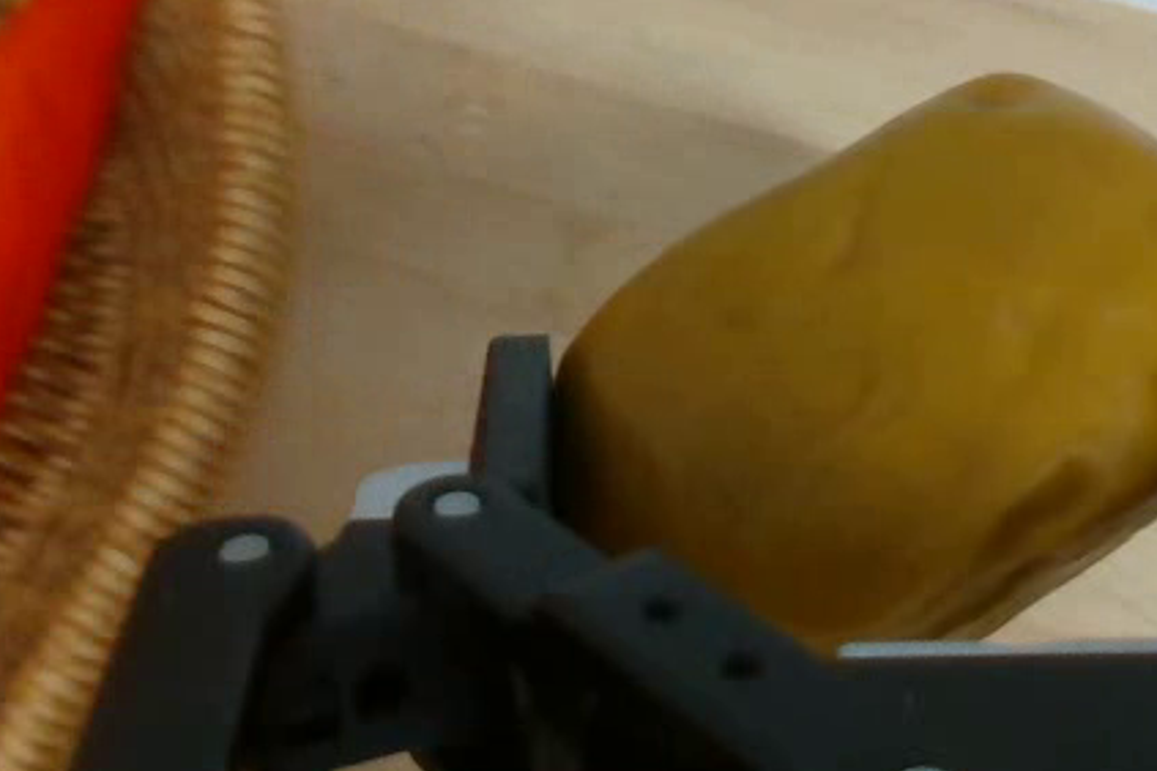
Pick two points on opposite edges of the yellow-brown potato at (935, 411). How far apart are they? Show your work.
Physical span ≈ 5.0 cm
Edge pixels: (780, 185), (1055, 586)
Span in pixels = sqrt((1055 - 780)^2 + (586 - 185)^2) = 486 px
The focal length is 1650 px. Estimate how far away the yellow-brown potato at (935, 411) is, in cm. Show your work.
Depth = focal length * physical span / span in pixels = 1650 * 5.0 / 486 = 17.0 cm
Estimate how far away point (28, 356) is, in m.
0.29
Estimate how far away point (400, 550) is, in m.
0.14
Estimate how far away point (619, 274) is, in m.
0.30
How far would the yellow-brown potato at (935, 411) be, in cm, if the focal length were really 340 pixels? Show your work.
Depth = focal length * physical span / span in pixels = 340 * 5.0 / 486 = 3.5 cm
